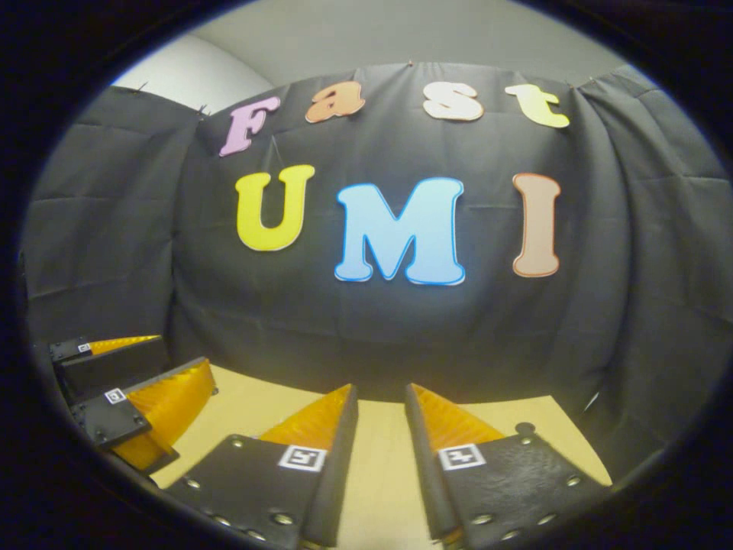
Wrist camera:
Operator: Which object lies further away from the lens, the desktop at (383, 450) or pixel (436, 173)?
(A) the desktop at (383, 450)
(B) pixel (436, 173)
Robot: B
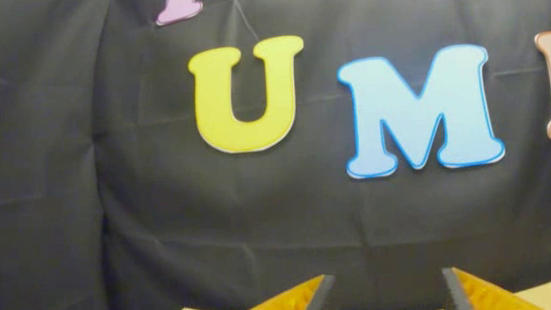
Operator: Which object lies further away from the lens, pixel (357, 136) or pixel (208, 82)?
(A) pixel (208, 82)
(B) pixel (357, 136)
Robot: A
